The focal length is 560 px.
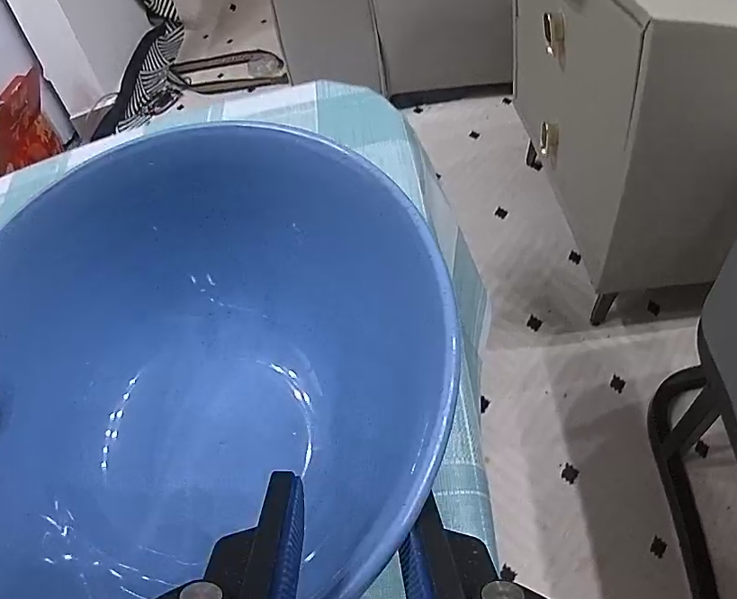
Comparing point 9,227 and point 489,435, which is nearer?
point 9,227

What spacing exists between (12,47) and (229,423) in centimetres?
139.5

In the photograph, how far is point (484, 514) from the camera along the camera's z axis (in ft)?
0.696

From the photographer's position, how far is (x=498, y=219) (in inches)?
35.34

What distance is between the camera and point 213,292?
0.194 meters

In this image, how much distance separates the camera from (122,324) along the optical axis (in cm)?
18.9

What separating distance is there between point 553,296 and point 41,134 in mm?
1251

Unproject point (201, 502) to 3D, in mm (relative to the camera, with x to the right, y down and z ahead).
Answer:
(-56, 67, 169)

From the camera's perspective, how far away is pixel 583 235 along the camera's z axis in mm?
672

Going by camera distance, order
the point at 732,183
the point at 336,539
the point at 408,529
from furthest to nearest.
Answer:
the point at 732,183
the point at 336,539
the point at 408,529

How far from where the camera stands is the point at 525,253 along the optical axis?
847 millimetres

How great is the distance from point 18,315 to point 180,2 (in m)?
1.752

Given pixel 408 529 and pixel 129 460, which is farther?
pixel 129 460

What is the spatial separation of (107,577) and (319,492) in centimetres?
7.2

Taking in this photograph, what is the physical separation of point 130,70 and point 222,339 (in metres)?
1.487

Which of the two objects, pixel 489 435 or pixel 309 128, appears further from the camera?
pixel 489 435

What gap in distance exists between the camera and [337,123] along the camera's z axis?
383 millimetres

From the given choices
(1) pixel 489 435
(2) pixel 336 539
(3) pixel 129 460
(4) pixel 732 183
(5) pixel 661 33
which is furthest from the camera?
(1) pixel 489 435

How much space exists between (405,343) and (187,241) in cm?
9.5

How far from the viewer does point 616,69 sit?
0.456 m

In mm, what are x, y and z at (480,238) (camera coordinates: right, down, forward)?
(181, -99, 878)

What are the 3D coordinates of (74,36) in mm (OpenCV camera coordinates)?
(-704, -666, 1102)

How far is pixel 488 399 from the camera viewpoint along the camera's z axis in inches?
27.80
